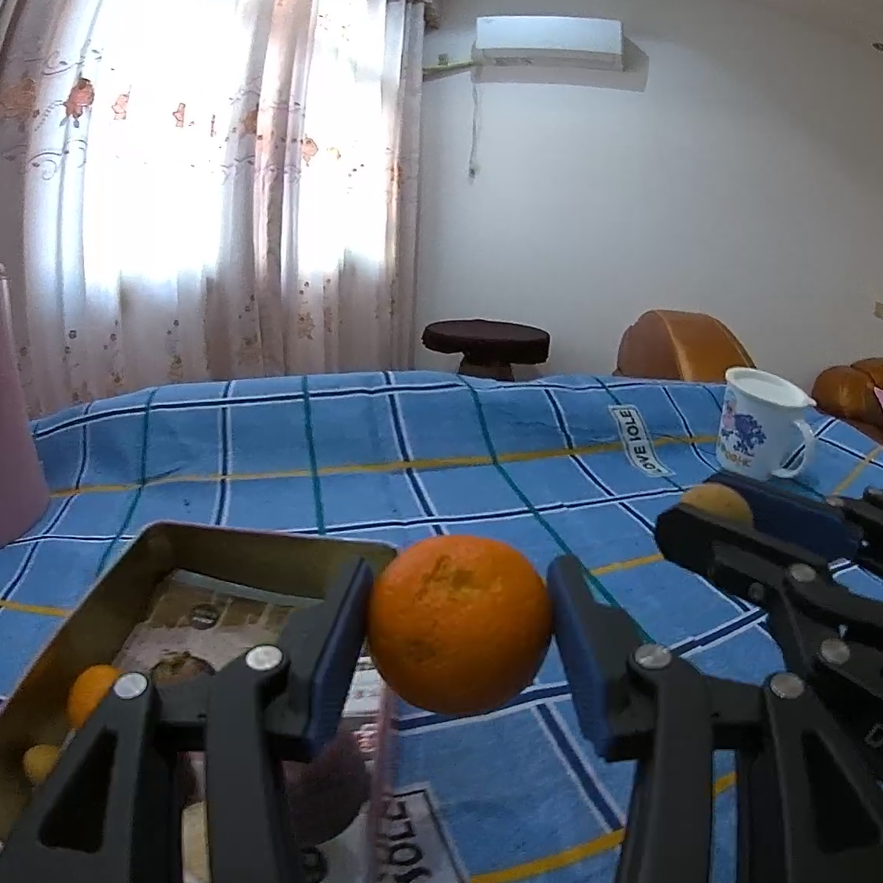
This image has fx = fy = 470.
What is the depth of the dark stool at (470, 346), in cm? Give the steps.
True span ≈ 58.4 cm
Edge pixels: (422, 340), (547, 357)
Span in the image = sqrt((547 - 422)^2 + (357 - 340)^2) = 126 px
Distance from the camera = focal length * true span / span in the image = 470 * 58.4 / 126 = 217.8 cm
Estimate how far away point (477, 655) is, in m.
0.093
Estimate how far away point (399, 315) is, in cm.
238.3
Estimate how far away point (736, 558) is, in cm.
10.5
